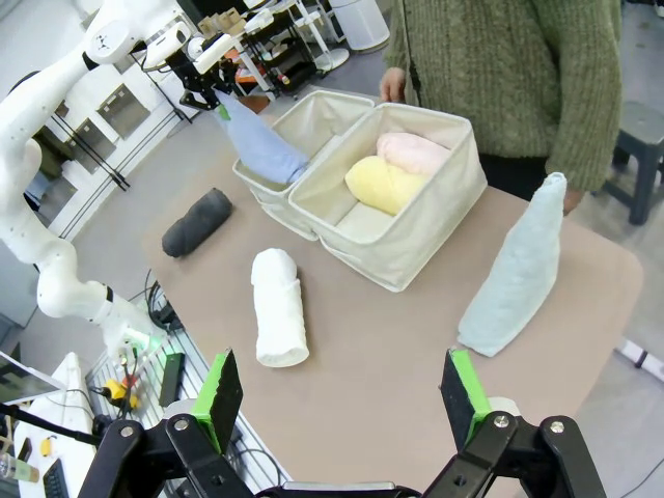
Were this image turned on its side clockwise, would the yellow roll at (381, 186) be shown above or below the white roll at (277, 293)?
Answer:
Below
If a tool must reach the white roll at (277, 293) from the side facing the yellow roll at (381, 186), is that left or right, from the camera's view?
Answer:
Right
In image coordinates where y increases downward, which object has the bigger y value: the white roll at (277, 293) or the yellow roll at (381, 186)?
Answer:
The white roll
